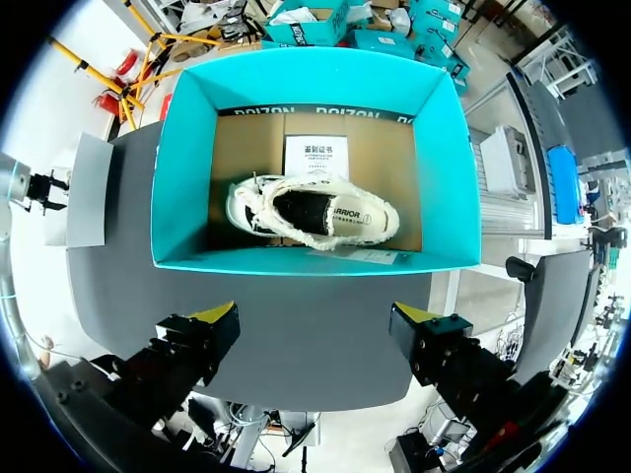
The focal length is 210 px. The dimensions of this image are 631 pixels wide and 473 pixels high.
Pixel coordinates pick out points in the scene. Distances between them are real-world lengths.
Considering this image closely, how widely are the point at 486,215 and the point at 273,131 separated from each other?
1416 millimetres

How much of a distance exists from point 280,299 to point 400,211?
0.854 feet

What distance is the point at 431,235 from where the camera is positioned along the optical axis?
0.310 meters

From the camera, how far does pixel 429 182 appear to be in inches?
12.11

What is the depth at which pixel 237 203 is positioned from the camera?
0.284m

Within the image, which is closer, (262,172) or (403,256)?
(403,256)

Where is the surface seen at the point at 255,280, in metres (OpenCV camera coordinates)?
(-0.107, 0.079, 0.348)

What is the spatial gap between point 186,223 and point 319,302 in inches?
10.00

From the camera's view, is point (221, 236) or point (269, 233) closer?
point (269, 233)

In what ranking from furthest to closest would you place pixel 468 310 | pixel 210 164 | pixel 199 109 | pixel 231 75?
pixel 468 310, pixel 210 164, pixel 199 109, pixel 231 75

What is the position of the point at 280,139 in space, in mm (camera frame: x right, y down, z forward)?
(-65, -172, 343)

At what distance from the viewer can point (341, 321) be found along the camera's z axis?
0.351 metres

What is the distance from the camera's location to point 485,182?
103.6 cm

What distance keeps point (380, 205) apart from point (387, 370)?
1.123ft

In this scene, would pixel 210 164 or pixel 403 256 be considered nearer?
pixel 403 256

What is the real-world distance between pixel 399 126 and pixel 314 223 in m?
0.261

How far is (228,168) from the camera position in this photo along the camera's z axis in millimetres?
339

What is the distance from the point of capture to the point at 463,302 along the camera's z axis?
1.077 metres

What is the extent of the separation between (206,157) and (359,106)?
28.4 cm

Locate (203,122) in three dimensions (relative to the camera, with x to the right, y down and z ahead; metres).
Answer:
(-0.196, -0.195, 0.283)

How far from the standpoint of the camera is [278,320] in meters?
0.350

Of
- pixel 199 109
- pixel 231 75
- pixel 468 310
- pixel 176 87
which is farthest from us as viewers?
pixel 468 310

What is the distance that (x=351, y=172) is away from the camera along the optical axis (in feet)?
1.125
